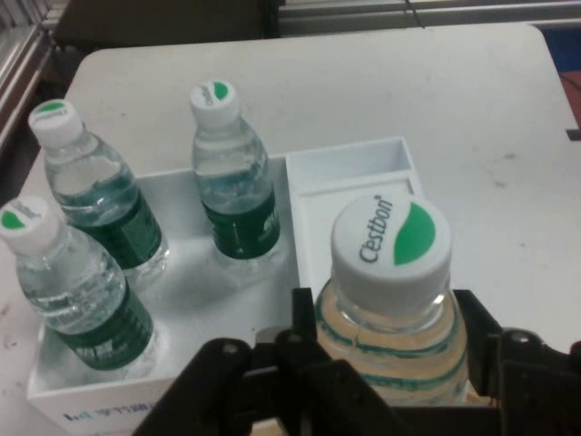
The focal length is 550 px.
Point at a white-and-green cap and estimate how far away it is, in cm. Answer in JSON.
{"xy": [390, 240], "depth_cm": 14.2}
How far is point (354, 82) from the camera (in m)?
0.653
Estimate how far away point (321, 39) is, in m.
0.714
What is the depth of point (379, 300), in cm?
14.1
